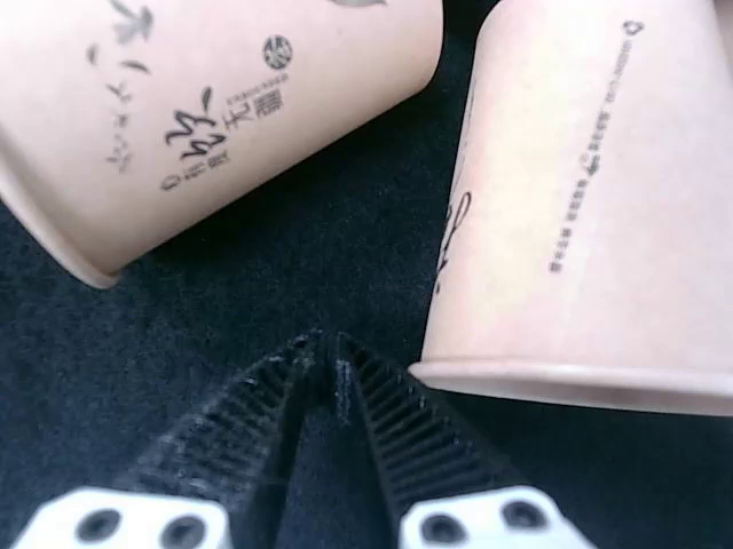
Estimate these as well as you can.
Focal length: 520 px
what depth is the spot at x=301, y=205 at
5.8 inches
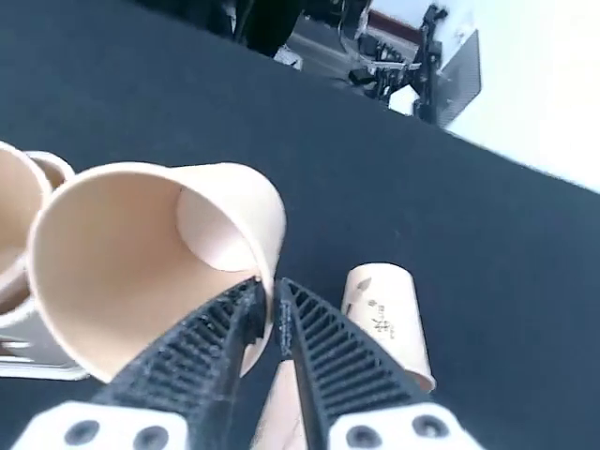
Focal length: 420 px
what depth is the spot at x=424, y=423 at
3.1 inches
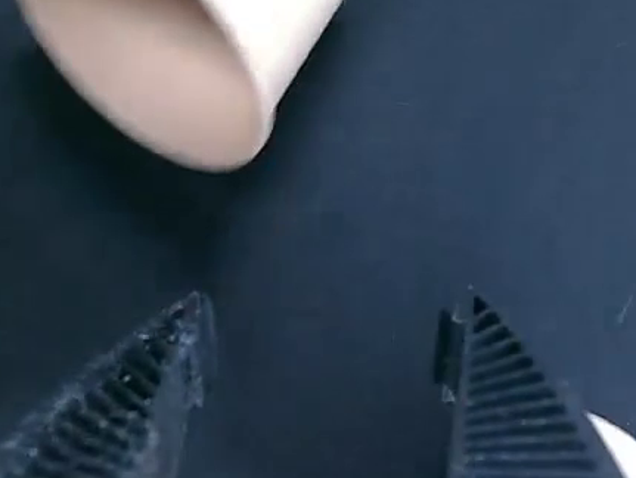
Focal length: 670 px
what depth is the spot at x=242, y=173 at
8.6 inches
